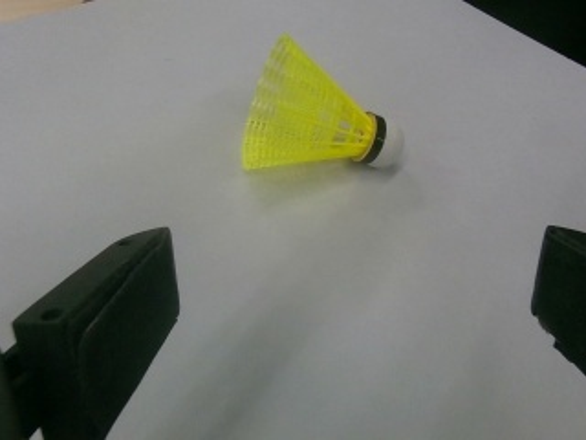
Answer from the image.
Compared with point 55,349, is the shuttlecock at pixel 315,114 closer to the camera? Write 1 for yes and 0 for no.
0
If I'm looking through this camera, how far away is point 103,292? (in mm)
About 70 mm.
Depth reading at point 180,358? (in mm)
About 150 mm.
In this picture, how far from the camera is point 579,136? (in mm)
About 265 mm.
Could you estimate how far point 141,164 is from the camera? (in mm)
About 200 mm.
